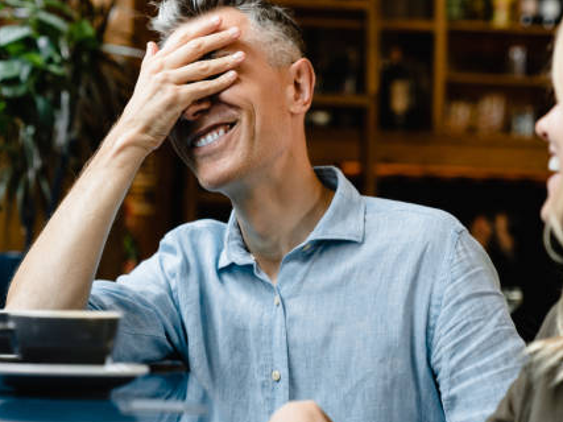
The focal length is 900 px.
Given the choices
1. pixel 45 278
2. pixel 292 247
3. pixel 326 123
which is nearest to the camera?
pixel 45 278

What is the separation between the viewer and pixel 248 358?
4.50ft

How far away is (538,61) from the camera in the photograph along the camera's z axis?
473cm

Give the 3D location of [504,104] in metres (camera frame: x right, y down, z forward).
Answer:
(1.17, -0.56, 4.74)

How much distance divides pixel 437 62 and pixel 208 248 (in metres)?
3.29

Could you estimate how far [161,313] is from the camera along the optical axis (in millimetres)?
1406

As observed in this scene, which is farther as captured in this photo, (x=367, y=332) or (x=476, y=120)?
(x=476, y=120)

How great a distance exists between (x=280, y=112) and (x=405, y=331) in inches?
15.7

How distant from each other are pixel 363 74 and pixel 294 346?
335cm

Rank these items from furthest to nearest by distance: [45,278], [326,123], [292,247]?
1. [326,123]
2. [292,247]
3. [45,278]

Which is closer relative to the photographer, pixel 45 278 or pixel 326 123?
pixel 45 278

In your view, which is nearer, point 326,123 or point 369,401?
point 369,401

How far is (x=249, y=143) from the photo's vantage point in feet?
4.49

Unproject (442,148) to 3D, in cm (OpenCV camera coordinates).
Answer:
(79, -31, 443)

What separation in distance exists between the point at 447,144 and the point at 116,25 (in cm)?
173

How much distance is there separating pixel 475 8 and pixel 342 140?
1.05 meters

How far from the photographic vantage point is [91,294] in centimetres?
132

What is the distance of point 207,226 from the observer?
1537mm

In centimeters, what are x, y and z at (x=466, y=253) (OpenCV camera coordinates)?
(27, 6, 130)

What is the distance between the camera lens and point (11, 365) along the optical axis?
788 millimetres

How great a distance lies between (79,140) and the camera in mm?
2694

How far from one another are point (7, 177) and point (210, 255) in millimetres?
1434

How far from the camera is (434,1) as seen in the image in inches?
180
